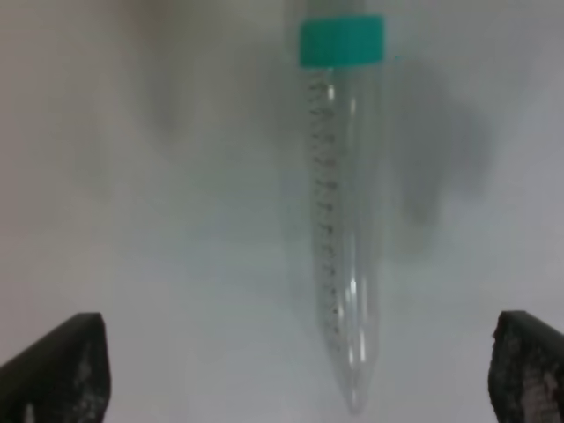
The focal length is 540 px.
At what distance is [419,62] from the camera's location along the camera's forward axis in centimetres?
14.5

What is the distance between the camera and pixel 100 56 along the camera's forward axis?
150mm

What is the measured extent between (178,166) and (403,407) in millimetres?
107

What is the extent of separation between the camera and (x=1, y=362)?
0.184 m

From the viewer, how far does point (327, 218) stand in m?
0.160

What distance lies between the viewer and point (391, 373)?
0.573ft

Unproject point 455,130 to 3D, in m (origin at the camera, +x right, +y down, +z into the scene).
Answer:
(0.048, -0.023, 0.150)

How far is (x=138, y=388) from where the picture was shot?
7.25 inches

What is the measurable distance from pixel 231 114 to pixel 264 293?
57mm

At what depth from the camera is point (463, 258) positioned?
161 mm

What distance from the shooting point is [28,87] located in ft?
0.505

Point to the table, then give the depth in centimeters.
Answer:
(132,219), 16.5 centimeters

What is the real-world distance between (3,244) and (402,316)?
127 mm

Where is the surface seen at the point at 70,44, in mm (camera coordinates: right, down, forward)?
(-59, -46, 150)

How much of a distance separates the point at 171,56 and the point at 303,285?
7.8 centimetres
